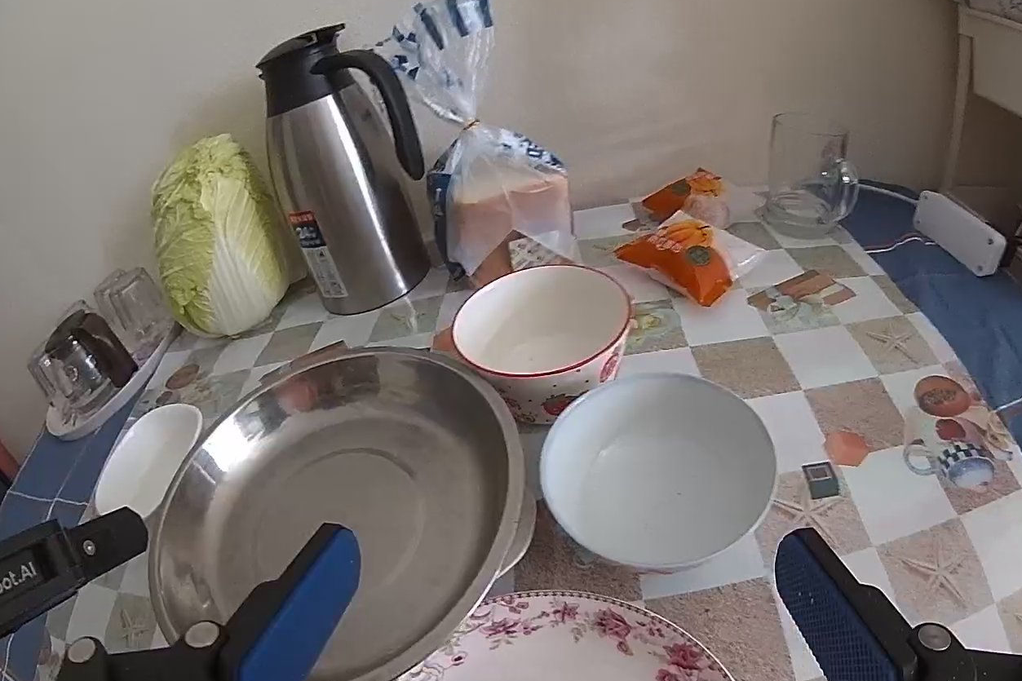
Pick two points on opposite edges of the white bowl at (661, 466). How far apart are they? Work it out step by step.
Actual size ≈ 10.7 cm
Opposite edges: (614, 382), (703, 561)
Size in the image = √((703 - 614)² + (561 - 382)²) = 200 px
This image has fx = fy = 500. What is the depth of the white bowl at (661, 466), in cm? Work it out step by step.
Distance from the camera = focal length · actual size / size in the image = 500 · 10.7 / 200 = 26.8 cm
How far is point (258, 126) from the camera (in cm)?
44.5
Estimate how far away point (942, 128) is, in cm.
47.9
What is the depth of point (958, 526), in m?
0.22
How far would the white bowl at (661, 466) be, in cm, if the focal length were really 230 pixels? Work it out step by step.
Distance from the camera = focal length · actual size / size in the image = 230 · 10.7 / 200 = 12.3 cm
